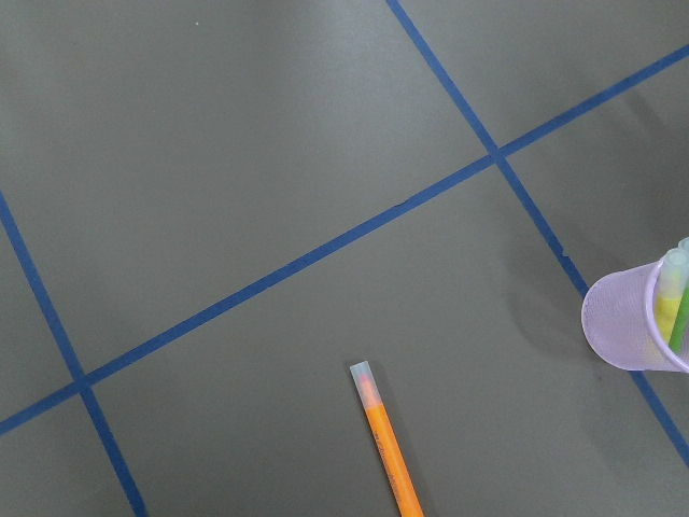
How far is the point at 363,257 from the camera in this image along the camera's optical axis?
427mm

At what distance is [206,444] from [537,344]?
0.926 ft

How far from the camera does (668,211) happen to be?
17.17 inches

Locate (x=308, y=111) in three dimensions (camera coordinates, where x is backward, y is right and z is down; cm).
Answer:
(-45.1, -3.3, -13.4)

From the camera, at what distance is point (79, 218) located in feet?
1.42

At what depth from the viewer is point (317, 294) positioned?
421mm

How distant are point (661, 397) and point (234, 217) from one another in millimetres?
386

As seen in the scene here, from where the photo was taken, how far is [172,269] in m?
0.42

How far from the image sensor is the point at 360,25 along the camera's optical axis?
0.47 meters

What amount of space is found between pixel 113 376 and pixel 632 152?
488 mm

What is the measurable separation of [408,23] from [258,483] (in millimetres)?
424

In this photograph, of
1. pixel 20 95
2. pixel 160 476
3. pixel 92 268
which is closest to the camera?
pixel 160 476

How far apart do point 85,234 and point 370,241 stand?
0.25 meters

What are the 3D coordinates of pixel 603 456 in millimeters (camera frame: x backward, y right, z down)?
(-399, 207, 157)

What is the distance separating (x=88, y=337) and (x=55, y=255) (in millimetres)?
77

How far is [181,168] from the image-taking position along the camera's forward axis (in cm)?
44.0

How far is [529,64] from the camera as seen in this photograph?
461 millimetres

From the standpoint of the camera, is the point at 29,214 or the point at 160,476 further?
the point at 29,214

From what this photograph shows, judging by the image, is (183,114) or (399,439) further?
(183,114)

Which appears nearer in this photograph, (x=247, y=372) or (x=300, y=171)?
(x=247, y=372)

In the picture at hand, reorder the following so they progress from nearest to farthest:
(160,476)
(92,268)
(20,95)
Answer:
(160,476), (92,268), (20,95)

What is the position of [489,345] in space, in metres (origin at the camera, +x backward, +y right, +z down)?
(-0.414, 0.120, 0.070)

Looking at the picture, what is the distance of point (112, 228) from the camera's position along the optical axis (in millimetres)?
431
